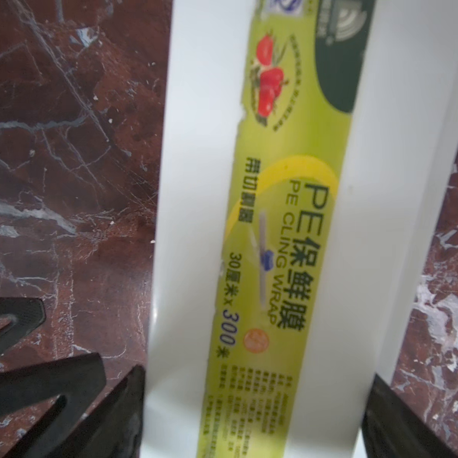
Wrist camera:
**Question:** How far are the gripper fingertips from the yellow-green label near x=287, y=223? Give it in inches.
**Answer:** about 2.3 inches

